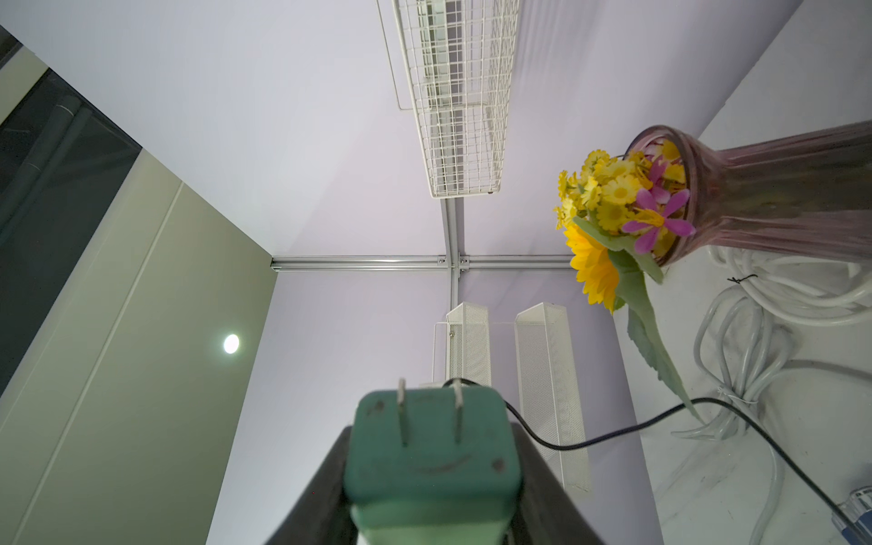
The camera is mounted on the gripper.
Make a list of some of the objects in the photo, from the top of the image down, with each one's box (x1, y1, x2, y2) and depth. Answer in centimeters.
- yellow flower: [661, 140, 680, 162]; 20.0 cm
- yellow flower: [583, 150, 610, 177]; 27.0 cm
- purple flower: [649, 155, 670, 204]; 18.7 cm
- yellow flower: [663, 164, 686, 184]; 19.1 cm
- yellow flower: [602, 174, 642, 205]; 20.1 cm
- yellow flower: [581, 176, 602, 209]; 21.4 cm
- purple flower: [621, 188, 696, 254]; 17.9 cm
- yellow flower: [597, 202, 632, 232]; 20.4 cm
- yellow flower: [565, 224, 619, 312]; 22.7 cm
- white coiled cable: [673, 281, 872, 545]; 34.6 cm
- white wire basket: [515, 303, 591, 500]; 72.5 cm

